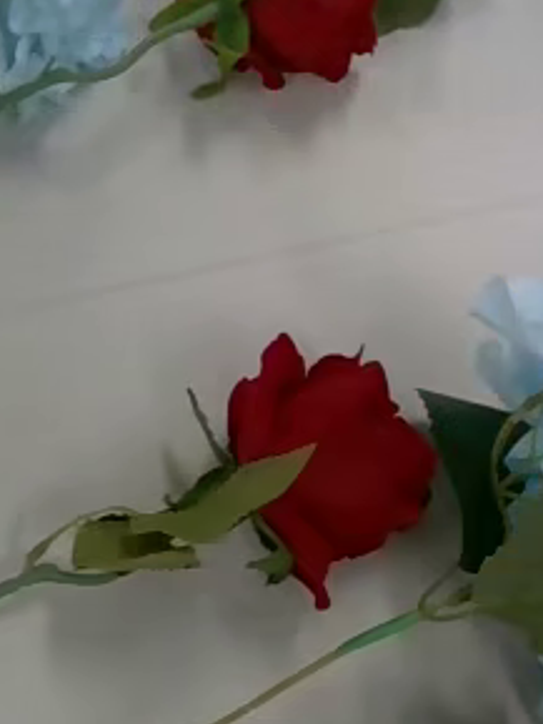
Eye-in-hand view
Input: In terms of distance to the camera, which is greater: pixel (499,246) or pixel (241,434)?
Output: pixel (499,246)
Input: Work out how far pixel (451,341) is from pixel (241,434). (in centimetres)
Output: 11.7
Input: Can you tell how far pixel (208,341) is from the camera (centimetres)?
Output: 41.0
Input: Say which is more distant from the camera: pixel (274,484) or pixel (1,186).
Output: pixel (1,186)
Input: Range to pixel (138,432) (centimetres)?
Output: 39.2
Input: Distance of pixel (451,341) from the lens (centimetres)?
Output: 41.8
